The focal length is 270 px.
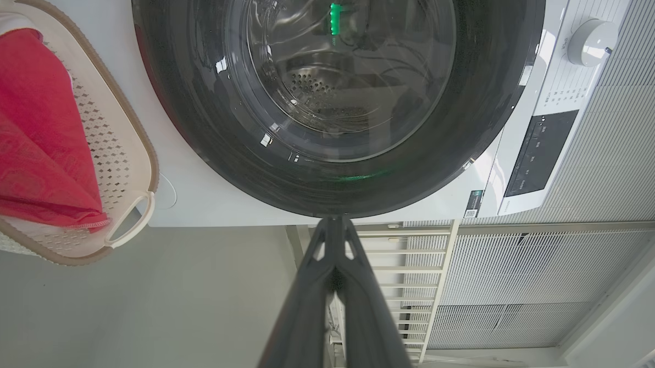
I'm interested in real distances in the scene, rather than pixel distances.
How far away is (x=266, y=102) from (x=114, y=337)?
0.560 m

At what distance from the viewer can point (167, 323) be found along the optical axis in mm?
674

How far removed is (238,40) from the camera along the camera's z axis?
15.06 inches

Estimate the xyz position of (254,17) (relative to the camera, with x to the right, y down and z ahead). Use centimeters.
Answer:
(-9.8, -22.3, 36.8)

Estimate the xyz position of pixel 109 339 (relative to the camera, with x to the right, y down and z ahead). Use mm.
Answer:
(-433, 308, 503)

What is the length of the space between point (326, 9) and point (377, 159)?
0.748 ft

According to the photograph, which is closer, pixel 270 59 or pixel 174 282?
pixel 270 59

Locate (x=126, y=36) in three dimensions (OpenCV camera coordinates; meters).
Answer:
(-0.283, -0.209, 0.383)

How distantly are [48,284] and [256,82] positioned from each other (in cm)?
45.4

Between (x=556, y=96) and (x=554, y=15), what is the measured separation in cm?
10.2

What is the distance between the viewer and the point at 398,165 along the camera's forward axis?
44.2 cm

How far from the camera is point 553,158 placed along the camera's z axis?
39.1 centimetres

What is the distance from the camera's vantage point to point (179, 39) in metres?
0.351

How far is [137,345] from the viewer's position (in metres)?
0.574

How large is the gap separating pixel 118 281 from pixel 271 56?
0.533m

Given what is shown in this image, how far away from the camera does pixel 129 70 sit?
1.323ft

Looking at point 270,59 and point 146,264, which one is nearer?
point 270,59

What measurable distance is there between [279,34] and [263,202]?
0.255 m

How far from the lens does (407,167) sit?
0.434 metres

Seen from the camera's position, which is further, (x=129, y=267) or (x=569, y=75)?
(x=129, y=267)

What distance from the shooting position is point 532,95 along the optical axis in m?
0.355
